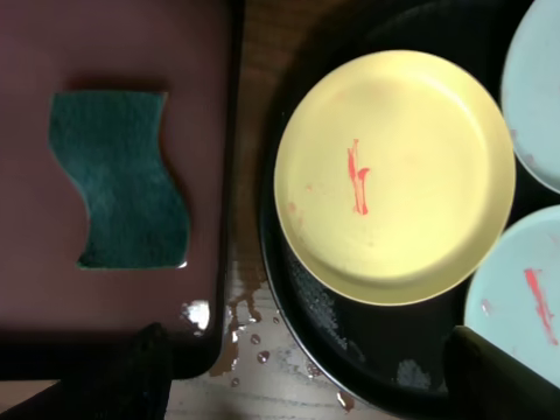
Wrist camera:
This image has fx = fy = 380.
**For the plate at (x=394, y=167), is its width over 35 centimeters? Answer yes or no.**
No.

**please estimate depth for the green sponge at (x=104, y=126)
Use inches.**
9.2 inches.

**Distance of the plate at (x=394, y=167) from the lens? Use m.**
Roughly 0.294 meters.

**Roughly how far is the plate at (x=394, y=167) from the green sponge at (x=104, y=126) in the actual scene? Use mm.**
That's roughly 203 millimeters.

